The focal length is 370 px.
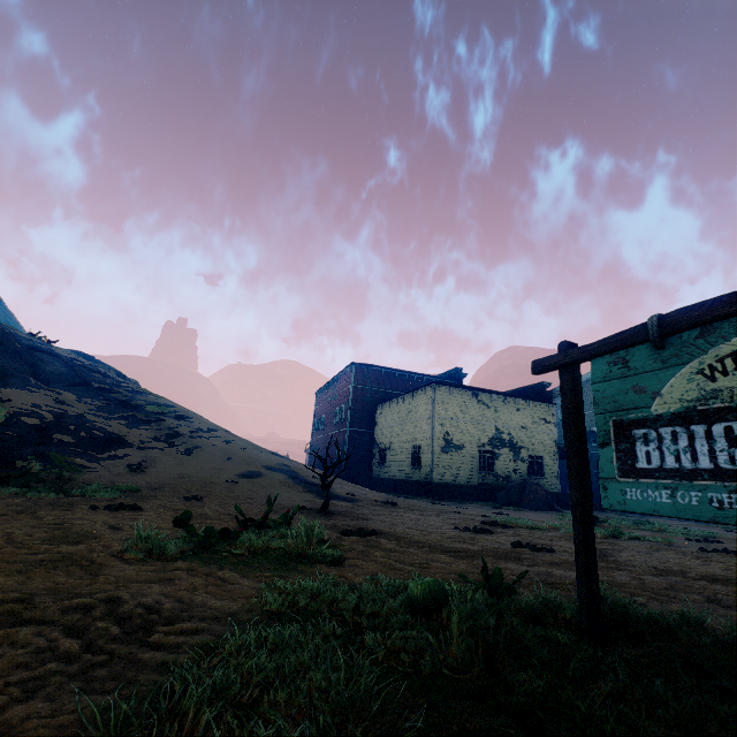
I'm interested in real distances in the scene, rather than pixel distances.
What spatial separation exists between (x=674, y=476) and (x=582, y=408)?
2.97 ft

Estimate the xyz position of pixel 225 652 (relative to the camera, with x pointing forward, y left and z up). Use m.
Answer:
(1.99, 0.77, -1.53)

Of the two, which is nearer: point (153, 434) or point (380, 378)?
point (153, 434)

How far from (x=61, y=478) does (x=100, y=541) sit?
618 centimetres

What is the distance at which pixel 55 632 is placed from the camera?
216 cm

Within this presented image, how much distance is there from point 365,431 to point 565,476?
79.2 feet

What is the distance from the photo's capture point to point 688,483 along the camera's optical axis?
219 centimetres

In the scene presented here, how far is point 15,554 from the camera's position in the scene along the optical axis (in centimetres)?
363

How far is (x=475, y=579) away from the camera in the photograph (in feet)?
13.5

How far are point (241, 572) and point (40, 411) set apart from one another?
13.8m

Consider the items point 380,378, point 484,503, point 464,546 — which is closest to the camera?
point 464,546

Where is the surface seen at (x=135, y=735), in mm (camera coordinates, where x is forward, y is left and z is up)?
(1300, 823, -1294)

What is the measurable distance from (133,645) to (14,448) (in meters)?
12.3

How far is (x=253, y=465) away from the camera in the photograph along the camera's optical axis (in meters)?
16.1

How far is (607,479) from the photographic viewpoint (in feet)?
8.73

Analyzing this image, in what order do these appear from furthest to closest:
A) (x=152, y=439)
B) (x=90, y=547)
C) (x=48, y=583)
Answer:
(x=152, y=439) > (x=90, y=547) > (x=48, y=583)

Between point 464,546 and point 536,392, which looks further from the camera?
point 536,392

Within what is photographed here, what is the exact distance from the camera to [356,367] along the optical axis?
34688mm

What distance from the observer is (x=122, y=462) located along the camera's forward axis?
42.5 ft

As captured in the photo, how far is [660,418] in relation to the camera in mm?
2396

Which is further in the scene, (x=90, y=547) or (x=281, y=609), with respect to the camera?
(x=90, y=547)

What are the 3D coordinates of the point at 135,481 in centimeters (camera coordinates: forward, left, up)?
(1140, 721, -351)

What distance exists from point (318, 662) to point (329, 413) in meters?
38.5
